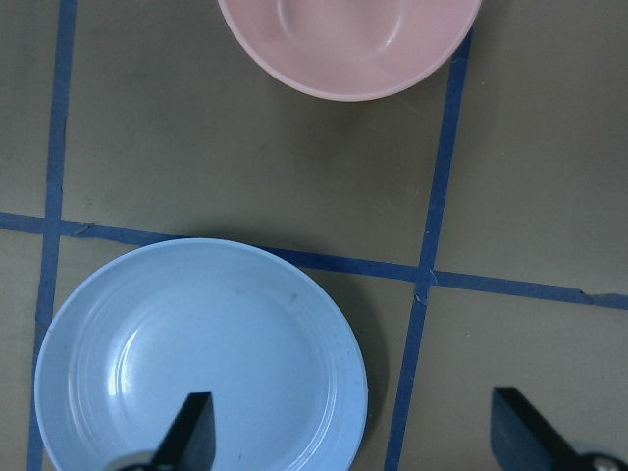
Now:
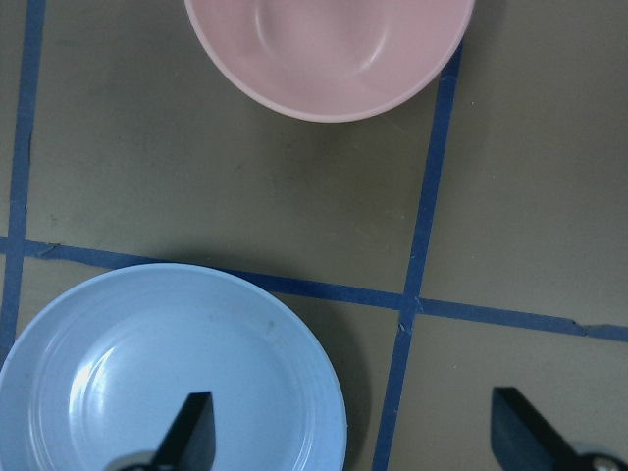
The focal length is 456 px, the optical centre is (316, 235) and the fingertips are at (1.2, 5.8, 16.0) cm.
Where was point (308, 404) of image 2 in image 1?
[330, 372]
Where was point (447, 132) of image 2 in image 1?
[459, 113]
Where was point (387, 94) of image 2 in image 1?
[402, 75]
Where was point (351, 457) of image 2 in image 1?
[372, 420]
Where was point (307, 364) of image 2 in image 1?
[329, 333]
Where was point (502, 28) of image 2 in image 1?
[510, 13]
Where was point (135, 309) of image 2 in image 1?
[166, 284]
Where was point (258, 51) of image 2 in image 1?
[280, 36]
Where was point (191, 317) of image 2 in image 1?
[218, 290]
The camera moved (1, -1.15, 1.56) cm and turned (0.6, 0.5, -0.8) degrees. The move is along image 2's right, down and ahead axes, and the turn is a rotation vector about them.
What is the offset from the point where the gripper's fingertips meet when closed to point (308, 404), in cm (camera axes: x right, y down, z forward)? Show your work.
Match in image 1: (330, 372)
Lens distortion: small
Corrected for the turn = (330, 372) rotated by (-0.6, -0.5, 0.8) degrees = (324, 377)
Disparity in y = 377 - 404 = -27 px
Pixels from centre = 377 - 235 = 142 px
Depth = (focal length · move down - pixels from centre · move ahead) / disparity = (456 · (-1.15) - 142 · 1.56) / (-27) = (-524.4 - 221.52) / (-27) = -745.92 / (-27) = 27.6 cm
Right of the camera = (x - centre x) · depth / focal length = (308 - 316) · 27.6 / 456 = -0.5 cm
Down from the camera = (y - centre y) · depth / focal length = (404 - 235) · 27.6 / 456 = 10.2 cm
Offset = (right, down, depth) - fingertips = (-0.5, 10.2, 27.6) - (1.2, 5.8, 16.0) = (-1.7, 4.4, 11.6) cm
Would closing now pinch that exact spot? no
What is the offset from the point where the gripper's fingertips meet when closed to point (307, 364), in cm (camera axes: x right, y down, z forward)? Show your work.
Match in image 1: (329, 333)
Lens distortion: small
Corrected for the turn = (329, 333) rotated by (-0.6, -0.5, 0.8) degrees = (324, 338)
Disparity in y = 338 - 364 = -26 px
Pixels from centre = 338 - 235 = 103 px
Depth = (focal length · move down - pixels from centre · move ahead) / disparity = (456 · (-1.15) - 103 · 1.56) / (-26) = (-524.4 - 160.68) / (-26) = -685.08 / (-26) = 26.3 cm
Right of the camera = (x - centre x) · depth / focal length = (307 - 316) · 26.3 / 456 = -0.5 cm
Down from the camera = (y - centre y) · depth / focal length = (364 - 235) · 26.3 / 456 = 7.4 cm
Offset = (right, down, depth) - fingertips = (-0.5, 7.4, 26.3) - (1.2, 5.8, 16.0) = (-1.7, 1.6, 10.3) cm
Would closing now pinch that exact spot? no
